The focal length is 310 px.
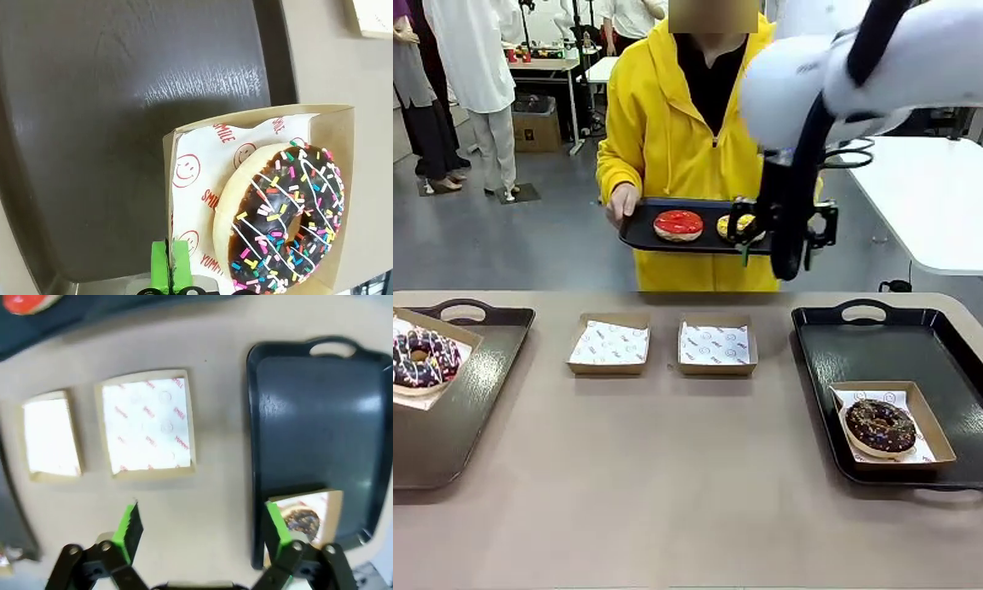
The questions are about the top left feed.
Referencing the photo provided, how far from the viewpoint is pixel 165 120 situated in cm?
27.8

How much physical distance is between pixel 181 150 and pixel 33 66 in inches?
7.64

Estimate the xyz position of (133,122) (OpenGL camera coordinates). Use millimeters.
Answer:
(-57, 22, -274)

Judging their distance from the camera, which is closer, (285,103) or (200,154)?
(200,154)

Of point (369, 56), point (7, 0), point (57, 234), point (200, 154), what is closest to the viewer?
point (200, 154)

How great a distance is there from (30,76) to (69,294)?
9.00 inches

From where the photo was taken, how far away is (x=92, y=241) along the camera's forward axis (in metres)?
0.289

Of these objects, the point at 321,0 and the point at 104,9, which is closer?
the point at 104,9

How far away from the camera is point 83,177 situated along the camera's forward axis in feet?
0.903

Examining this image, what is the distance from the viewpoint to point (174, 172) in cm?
13.8

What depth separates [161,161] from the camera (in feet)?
0.934

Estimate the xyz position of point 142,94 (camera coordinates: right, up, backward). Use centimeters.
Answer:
(-4.7, 4.8, -27.0)

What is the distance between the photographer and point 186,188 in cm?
14.4

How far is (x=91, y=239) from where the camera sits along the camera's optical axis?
28.8 centimetres

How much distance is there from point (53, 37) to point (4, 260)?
0.795ft

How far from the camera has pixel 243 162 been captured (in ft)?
0.512

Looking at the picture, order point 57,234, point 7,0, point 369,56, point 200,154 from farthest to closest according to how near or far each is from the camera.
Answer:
point 369,56 → point 57,234 → point 7,0 → point 200,154

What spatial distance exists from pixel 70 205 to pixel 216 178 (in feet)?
0.614

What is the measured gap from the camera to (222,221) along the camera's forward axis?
0.498 ft

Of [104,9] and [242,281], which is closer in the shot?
[242,281]

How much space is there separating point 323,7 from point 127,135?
24.1 cm

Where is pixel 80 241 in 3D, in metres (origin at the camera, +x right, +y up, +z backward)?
(-0.117, -0.095, -0.287)

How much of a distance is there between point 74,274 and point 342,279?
13.44 inches
